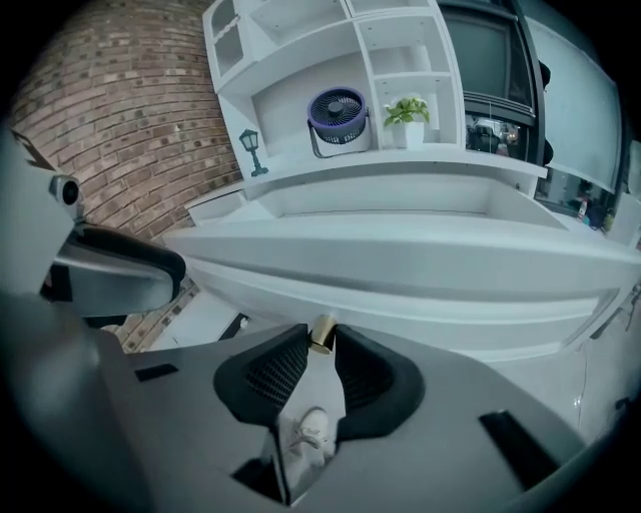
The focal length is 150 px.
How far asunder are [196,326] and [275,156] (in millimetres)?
1025

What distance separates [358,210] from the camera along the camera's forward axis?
0.344 meters

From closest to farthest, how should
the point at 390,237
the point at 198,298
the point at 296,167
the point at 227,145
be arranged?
the point at 390,237 < the point at 296,167 < the point at 198,298 < the point at 227,145

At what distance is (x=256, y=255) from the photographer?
12.0 centimetres

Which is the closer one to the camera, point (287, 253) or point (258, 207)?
point (287, 253)

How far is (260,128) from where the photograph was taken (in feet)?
2.551

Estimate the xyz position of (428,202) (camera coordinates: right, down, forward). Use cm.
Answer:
(22.3, -10.5, 27.3)

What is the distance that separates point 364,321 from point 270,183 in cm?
41.7

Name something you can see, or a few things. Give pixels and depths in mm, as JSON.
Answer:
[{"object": "small gold knob", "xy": [324, 334], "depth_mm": 97}]

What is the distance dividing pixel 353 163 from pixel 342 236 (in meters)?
0.181

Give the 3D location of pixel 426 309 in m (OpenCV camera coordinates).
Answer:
(0.068, 0.037, 0.084)

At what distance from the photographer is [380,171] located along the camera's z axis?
0.914ft

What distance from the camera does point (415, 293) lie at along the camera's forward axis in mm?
88

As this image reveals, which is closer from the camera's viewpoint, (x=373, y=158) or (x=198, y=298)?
(x=373, y=158)

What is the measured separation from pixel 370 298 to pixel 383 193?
10.92 inches

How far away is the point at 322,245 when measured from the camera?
97mm

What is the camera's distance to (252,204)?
1.121 feet

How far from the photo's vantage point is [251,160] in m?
0.750
